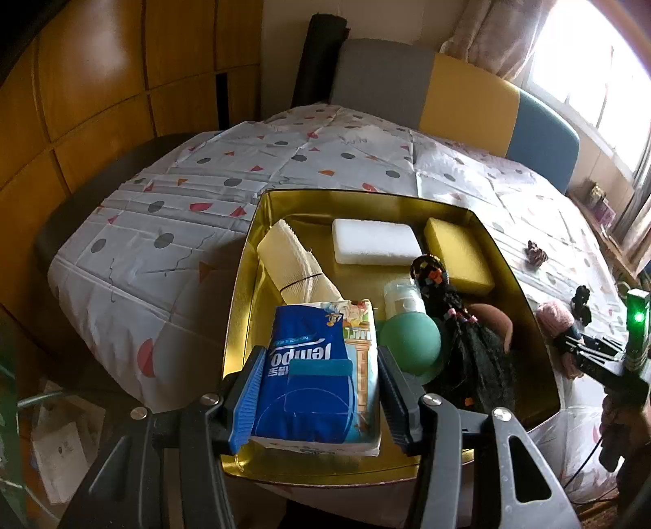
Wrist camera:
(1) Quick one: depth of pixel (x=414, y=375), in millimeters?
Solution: 184 mm
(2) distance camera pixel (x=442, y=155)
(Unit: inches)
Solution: 20.7 in
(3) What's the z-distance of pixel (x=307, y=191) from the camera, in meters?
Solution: 0.280 m
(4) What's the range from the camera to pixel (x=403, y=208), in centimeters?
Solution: 29.4 cm
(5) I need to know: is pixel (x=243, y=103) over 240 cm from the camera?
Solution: no
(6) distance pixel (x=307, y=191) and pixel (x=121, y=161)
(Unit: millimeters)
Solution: 638 mm
